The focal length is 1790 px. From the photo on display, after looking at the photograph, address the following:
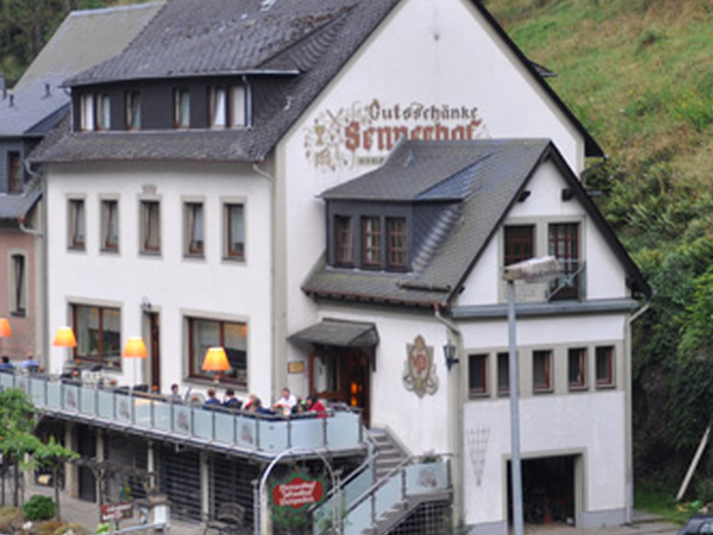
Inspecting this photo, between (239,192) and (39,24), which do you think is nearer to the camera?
(239,192)

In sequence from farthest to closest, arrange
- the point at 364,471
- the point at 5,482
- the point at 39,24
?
the point at 39,24 → the point at 5,482 → the point at 364,471

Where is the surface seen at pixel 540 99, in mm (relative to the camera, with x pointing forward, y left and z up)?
(42870, -4362, 3987)

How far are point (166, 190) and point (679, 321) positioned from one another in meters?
12.3

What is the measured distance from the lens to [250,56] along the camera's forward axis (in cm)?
4135

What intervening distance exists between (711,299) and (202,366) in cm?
1168

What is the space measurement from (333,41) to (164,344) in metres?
8.36

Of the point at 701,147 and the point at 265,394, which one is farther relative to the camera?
the point at 701,147

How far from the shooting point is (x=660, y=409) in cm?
4081

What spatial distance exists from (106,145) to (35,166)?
3781 millimetres

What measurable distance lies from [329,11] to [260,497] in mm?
12110

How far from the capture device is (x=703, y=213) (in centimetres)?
4373

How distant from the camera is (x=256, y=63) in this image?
40770 millimetres

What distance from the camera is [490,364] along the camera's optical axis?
36.8m

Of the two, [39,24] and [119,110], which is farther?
[39,24]

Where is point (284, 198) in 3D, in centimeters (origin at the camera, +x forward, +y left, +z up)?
(3939, 158, 151)

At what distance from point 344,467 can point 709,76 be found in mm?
20811

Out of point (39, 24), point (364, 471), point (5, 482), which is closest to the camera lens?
point (364, 471)

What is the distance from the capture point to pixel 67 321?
46032 mm

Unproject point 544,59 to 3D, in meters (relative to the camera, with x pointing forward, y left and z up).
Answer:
(59.64, -6.21, 6.90)

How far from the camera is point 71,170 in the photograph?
45477 millimetres

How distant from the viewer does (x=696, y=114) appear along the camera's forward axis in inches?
1965

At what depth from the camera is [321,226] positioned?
40008 mm
